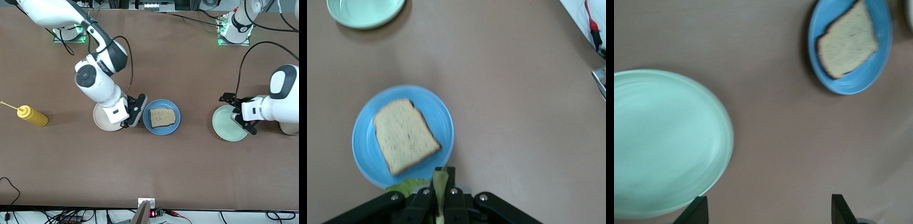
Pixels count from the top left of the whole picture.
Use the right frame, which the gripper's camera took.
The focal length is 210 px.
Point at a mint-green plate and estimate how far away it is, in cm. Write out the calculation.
Pixel: (659, 145)
Edge pixels: (672, 72), (672, 211)
Size in pixels = 211 - 72 = 139 px
Actual size ≈ 20.0 cm
Distance = focal length · actual size / size in pixels = 210 · 20.0 / 139 = 30.2 cm
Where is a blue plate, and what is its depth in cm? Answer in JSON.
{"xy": [863, 78], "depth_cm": 43.1}
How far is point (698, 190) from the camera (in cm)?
32.5
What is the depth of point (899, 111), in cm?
53.9
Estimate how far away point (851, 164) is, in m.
0.503
